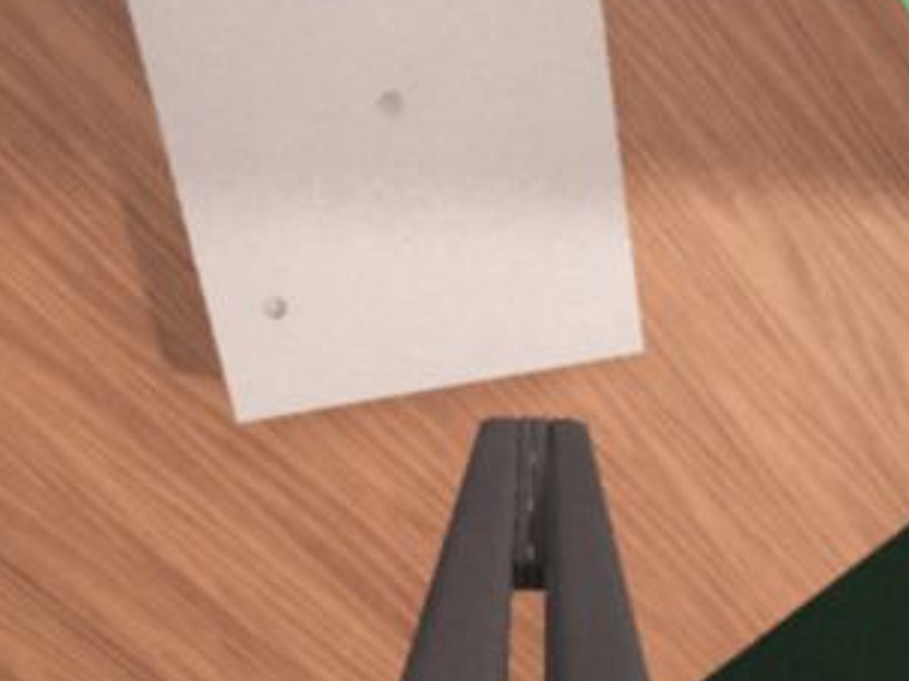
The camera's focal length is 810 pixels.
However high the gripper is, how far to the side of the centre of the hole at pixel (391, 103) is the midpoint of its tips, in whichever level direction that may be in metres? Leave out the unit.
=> 0.052
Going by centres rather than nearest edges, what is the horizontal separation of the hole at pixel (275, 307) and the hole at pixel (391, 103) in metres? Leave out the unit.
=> 0.076
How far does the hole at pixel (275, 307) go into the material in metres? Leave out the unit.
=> 0.004
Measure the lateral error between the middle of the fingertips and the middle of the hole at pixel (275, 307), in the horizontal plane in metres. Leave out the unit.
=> 0.073
